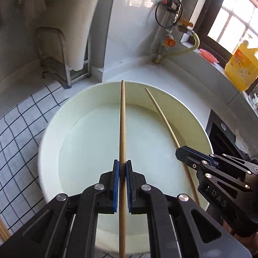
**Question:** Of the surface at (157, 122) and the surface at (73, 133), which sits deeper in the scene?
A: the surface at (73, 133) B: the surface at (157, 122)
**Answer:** B

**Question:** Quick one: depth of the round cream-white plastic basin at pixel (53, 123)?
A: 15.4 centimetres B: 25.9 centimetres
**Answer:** A

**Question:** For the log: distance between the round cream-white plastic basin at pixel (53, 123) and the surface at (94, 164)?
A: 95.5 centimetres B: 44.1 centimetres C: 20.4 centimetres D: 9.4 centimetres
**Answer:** D

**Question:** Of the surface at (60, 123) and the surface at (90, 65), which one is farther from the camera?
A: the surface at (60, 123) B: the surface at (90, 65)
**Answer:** B

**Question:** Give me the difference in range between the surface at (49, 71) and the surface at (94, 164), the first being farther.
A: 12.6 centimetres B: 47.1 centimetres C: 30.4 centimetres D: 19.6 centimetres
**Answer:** A

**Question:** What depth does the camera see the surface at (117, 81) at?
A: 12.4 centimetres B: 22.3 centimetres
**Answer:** B

